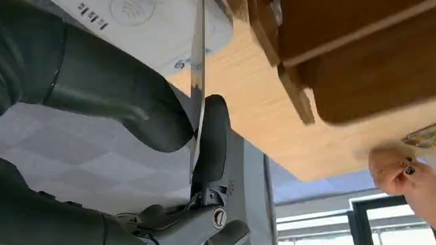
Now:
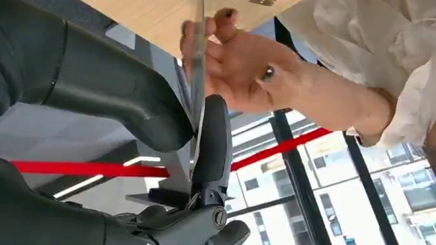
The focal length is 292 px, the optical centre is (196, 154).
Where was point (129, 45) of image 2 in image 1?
hidden
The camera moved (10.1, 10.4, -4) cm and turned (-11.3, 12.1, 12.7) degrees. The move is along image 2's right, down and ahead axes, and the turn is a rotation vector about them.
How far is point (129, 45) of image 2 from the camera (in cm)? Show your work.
Same point in image 1: hidden, so can't triangulate
Depth by eye: about 161.2 cm
